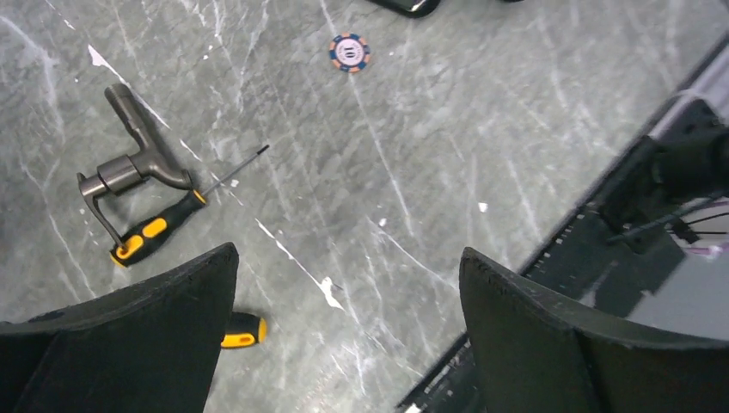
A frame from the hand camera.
Is the spot at x=79, y=49 or the spot at x=224, y=317 the nearer one?
[A] the spot at x=224, y=317 [B] the spot at x=79, y=49
[A] the spot at x=224, y=317
is the spot at x=636, y=328 closer than 2 inches to the camera
[A] Yes [B] No
[B] No
Give me the range from the camera to the spot at x=431, y=33.
[A] 22.8 inches [B] 34.2 inches [C] 15.3 inches [D] 51.2 inches
[C] 15.3 inches
What's the camera's distance to the spot at x=428, y=153?
[A] 14.8 inches [B] 9.7 inches
[A] 14.8 inches
For this image, determine the depth of the spot at x=620, y=290.
[A] 1.9 inches [B] 3.8 inches [C] 7.7 inches [D] 15.6 inches
[D] 15.6 inches
how far away is the spot at x=396, y=84 from the camera in this shot
[A] 33.3 inches [B] 9.9 inches [C] 22.2 inches [D] 14.8 inches
[D] 14.8 inches
